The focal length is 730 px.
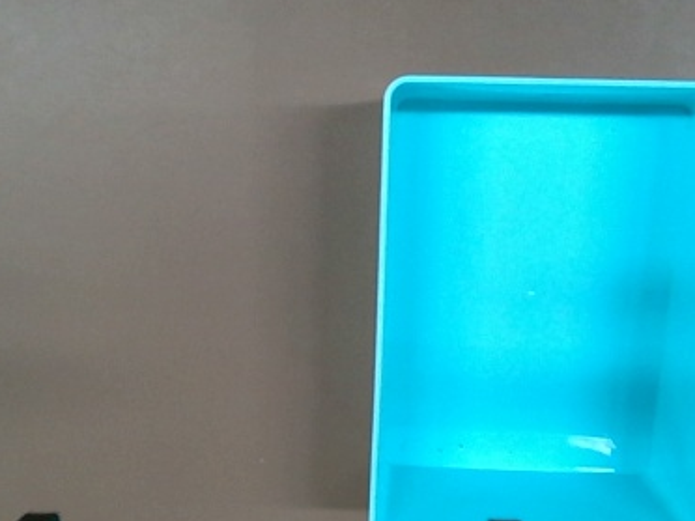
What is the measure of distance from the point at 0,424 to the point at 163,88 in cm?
32.1

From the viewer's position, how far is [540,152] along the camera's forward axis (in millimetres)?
551

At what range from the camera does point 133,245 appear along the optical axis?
57.5 centimetres

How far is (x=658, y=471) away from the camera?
575mm

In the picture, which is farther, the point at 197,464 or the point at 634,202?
the point at 197,464

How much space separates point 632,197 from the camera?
0.555 meters

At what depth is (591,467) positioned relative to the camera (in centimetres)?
59.7

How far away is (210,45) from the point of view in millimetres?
544

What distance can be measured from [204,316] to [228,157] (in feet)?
0.426

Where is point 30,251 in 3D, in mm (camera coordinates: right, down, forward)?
(-257, -8, 579)

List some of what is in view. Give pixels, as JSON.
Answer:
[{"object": "bin", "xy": [380, 383]}]

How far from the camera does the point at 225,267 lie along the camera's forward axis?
0.577m

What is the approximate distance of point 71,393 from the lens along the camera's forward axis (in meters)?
0.602

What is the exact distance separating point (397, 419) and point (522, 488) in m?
0.112

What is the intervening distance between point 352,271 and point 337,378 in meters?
0.090

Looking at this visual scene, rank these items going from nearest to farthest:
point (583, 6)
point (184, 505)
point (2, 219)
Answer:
point (583, 6), point (2, 219), point (184, 505)

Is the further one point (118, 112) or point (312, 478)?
point (312, 478)

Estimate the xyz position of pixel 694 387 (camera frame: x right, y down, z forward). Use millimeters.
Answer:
(252, 92, 528)
